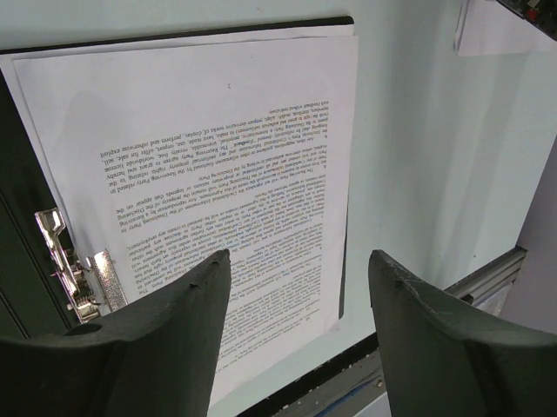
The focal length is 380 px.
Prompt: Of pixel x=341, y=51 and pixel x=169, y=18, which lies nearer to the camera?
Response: In this photo, of pixel x=341, y=51 and pixel x=169, y=18, the one closer to the camera is pixel x=169, y=18.

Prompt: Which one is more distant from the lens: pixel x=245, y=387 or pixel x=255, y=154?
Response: Checking pixel x=245, y=387 against pixel x=255, y=154, the farther from the camera turns out to be pixel x=245, y=387.

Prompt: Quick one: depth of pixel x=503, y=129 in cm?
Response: Judging by eye, pixel x=503, y=129 is 47.3 cm from the camera.

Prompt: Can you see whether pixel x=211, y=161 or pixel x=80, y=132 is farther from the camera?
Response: Depth comparison of pixel x=211, y=161 and pixel x=80, y=132: the farther is pixel x=211, y=161.

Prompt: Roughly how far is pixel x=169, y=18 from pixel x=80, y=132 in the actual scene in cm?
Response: The straight-line distance between pixel x=169, y=18 and pixel x=80, y=132 is 7.5 cm.

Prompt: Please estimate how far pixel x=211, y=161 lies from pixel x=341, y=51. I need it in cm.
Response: distance from pixel x=211, y=161 to pixel x=341, y=51 is roughly 12.5 cm

